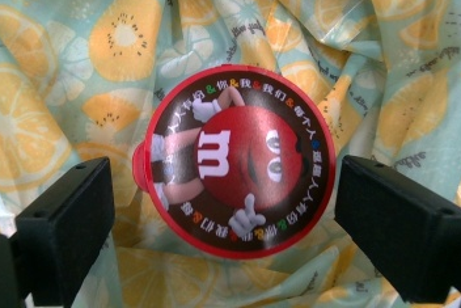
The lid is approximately 6.3 cm in width.
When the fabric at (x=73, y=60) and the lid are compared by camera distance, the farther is the fabric.
